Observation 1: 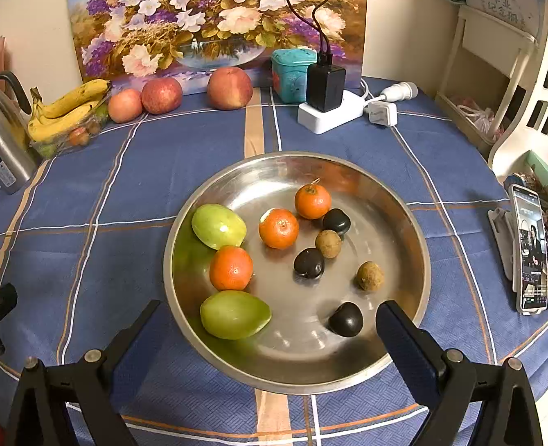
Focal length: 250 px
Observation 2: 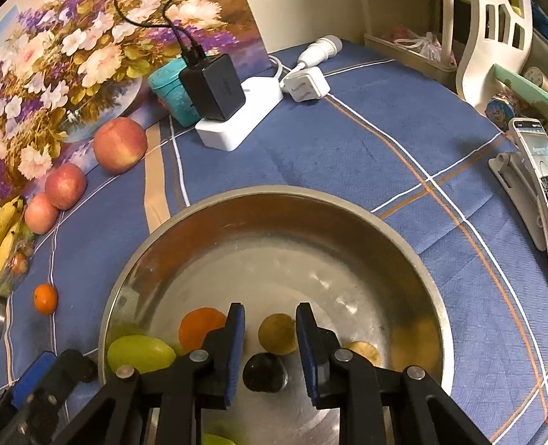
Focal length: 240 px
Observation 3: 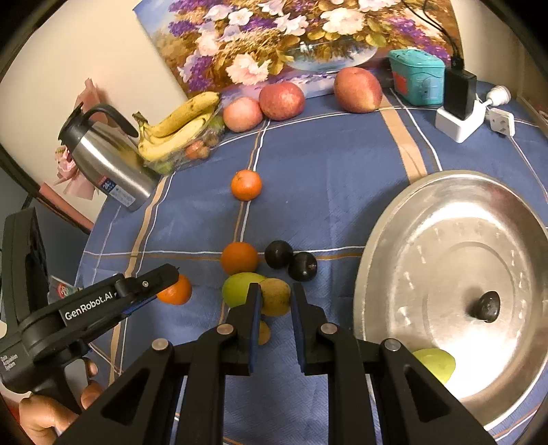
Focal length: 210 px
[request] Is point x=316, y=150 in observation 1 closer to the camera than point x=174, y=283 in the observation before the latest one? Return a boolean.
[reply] False
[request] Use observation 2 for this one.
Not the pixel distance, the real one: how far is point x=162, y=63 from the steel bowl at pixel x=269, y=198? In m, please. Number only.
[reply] 0.299
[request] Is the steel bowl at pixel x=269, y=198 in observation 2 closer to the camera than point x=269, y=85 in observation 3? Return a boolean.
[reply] True
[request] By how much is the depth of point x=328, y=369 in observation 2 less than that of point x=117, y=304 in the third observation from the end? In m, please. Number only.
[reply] 0.133
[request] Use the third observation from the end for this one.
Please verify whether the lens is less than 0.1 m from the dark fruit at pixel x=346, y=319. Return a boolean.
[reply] False
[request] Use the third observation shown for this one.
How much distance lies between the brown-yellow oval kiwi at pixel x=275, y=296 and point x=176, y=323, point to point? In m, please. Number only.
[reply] 0.169
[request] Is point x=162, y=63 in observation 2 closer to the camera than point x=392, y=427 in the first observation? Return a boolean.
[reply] False
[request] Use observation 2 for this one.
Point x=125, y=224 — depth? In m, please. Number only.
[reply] 0.222
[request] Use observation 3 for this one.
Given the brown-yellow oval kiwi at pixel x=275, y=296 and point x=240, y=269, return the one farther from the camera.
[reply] point x=240, y=269
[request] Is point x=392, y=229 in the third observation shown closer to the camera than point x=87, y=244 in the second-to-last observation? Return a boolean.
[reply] True
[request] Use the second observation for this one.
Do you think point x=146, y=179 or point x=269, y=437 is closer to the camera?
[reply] point x=269, y=437
